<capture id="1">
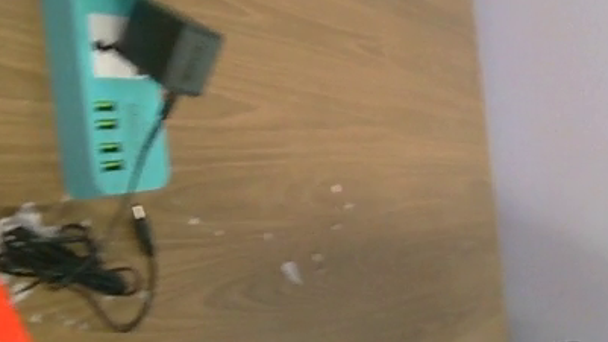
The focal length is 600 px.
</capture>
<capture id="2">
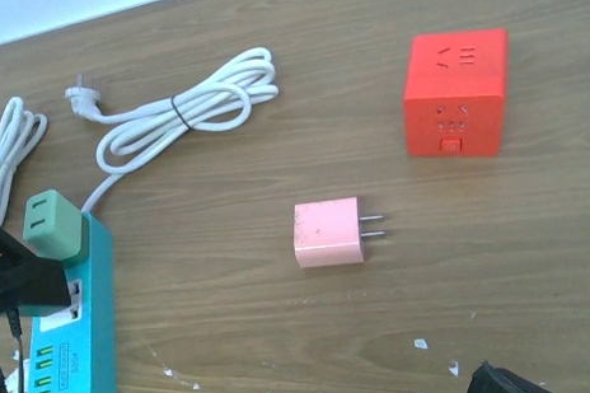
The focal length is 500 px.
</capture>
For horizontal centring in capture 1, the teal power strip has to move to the right.
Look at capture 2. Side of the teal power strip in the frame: left.
